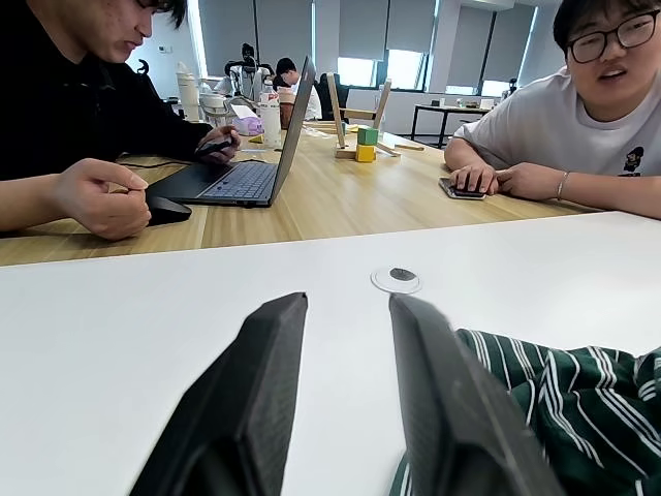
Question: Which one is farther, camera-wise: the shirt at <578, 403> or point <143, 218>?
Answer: point <143, 218>

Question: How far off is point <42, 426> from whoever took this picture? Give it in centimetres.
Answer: 18.0 centimetres

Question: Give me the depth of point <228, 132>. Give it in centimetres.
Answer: 72.3 centimetres

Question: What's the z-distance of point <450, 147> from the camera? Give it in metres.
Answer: 0.856 metres

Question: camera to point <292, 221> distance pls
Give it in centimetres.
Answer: 45.6 centimetres

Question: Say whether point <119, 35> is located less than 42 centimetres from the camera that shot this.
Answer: no

